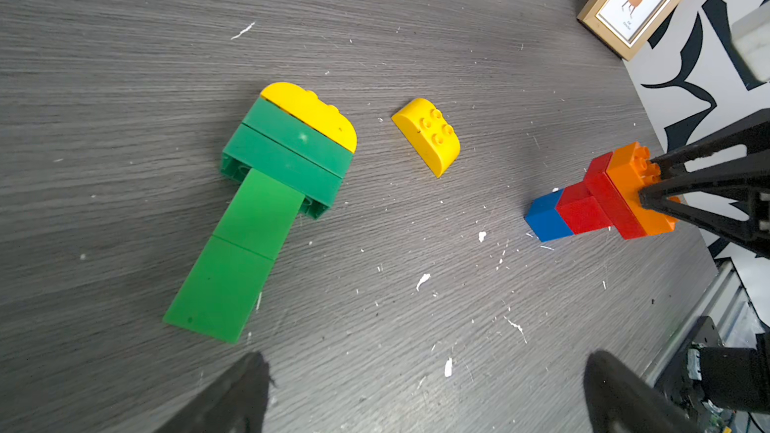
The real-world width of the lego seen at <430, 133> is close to 3.6 cm.
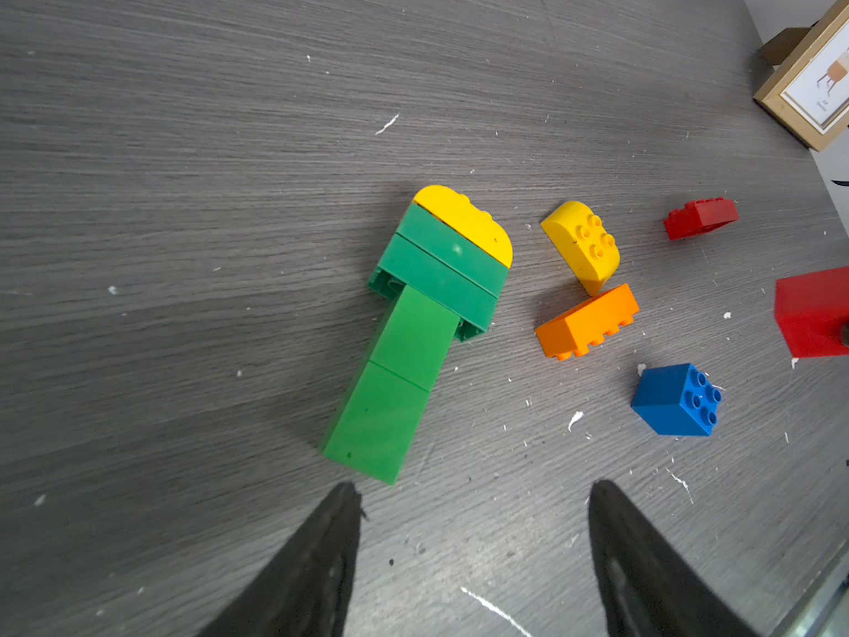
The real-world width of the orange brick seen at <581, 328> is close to 2.8 cm.
